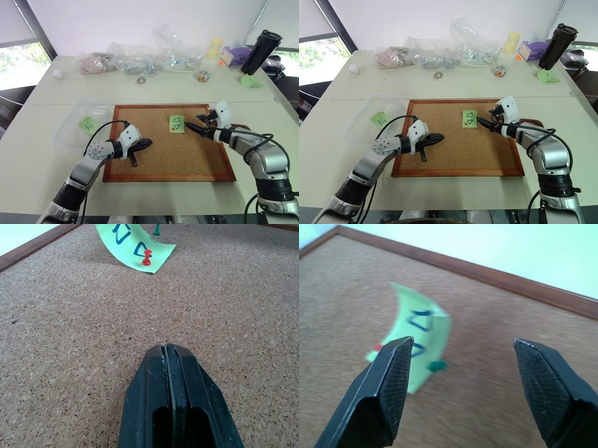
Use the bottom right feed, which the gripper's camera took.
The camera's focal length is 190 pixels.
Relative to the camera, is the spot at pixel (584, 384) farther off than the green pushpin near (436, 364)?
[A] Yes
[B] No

B

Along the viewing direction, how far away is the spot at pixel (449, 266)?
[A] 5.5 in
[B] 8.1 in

B

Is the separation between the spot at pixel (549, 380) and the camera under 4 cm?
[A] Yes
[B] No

B

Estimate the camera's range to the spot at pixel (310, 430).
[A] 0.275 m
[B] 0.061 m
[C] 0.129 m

C

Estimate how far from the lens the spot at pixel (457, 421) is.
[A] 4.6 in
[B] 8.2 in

A

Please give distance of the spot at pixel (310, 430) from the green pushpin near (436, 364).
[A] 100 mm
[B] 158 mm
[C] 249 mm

A

